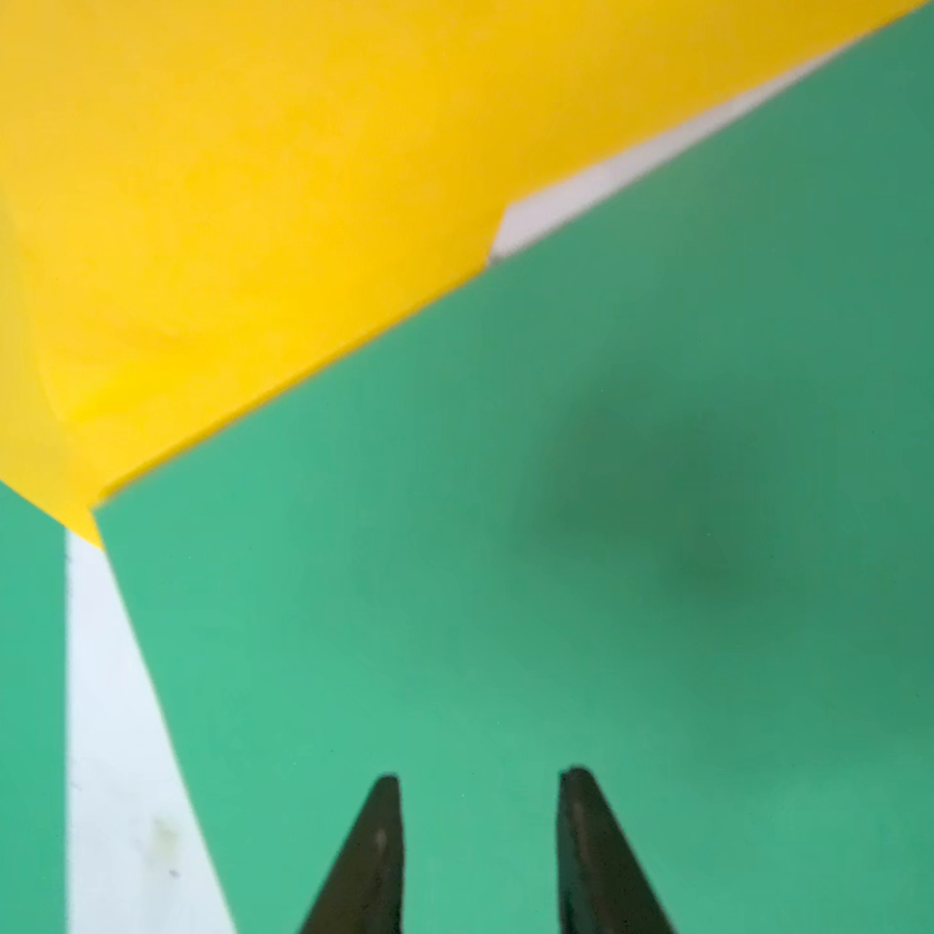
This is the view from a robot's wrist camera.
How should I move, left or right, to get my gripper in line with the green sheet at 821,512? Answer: Hmm, right.
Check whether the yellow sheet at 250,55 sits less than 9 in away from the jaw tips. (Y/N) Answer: Y
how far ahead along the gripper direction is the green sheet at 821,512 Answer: About 35 mm along the axis.
